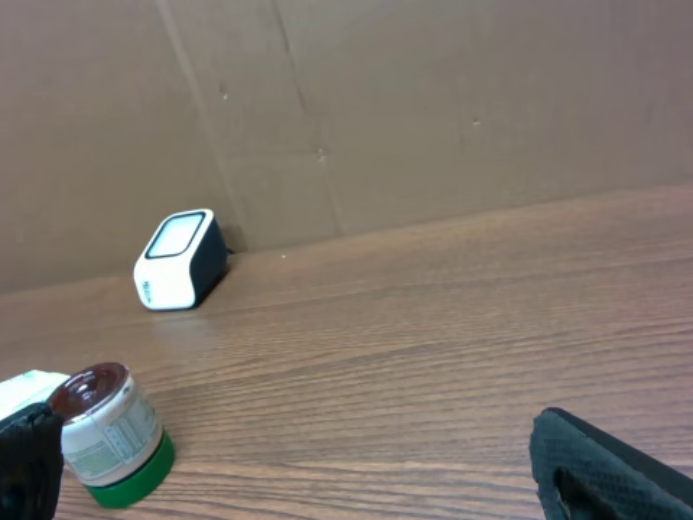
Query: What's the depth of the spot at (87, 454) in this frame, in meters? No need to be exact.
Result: 0.30 m
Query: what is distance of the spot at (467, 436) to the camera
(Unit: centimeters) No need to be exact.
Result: 31 cm
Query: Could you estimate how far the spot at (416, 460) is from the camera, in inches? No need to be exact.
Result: 12 in
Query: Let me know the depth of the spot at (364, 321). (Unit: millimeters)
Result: 458 mm
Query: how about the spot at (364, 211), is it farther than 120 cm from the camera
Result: no
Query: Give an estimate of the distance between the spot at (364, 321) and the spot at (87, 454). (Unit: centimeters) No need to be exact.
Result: 26 cm
